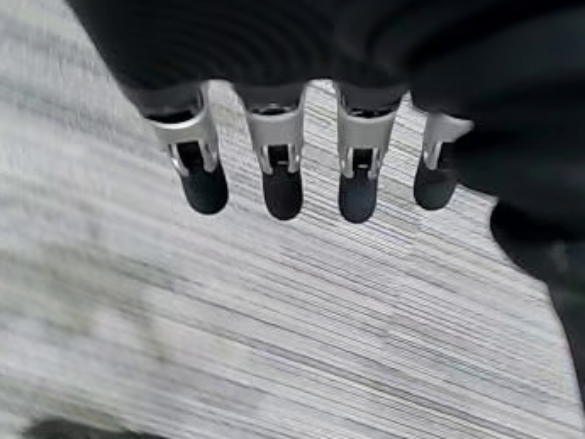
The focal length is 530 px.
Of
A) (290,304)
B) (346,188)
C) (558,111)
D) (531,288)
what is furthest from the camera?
(531,288)

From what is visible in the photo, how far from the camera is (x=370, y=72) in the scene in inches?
3.64

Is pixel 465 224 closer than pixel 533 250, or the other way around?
pixel 533 250

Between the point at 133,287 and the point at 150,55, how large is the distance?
1.745 feet

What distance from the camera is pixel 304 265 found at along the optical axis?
25.02 inches

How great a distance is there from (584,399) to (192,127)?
11.7 centimetres

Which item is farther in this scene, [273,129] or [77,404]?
[77,404]

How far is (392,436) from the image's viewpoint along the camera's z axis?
23.63 inches

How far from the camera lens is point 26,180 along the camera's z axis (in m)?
0.60

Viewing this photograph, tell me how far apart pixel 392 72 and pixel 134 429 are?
1.859 feet

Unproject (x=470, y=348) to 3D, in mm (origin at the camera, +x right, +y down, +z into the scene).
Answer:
(230, 166, 648)

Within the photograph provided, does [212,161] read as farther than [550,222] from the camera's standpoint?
Yes

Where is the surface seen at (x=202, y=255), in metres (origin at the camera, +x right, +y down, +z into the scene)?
(-0.102, 0.042, 0.614)

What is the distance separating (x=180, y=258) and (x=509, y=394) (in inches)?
17.56

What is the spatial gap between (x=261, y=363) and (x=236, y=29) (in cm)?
54.9

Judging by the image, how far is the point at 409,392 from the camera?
618 millimetres

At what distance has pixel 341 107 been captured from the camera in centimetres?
13.5

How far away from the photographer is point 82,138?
0.62 m

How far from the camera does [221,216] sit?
24.86 inches

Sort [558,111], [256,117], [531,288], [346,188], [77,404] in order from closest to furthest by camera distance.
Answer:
[558,111]
[256,117]
[346,188]
[77,404]
[531,288]

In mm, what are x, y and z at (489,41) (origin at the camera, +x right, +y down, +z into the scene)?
(20, -18, 55)

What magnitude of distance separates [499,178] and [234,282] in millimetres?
563

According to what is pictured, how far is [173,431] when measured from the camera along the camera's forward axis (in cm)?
55.9
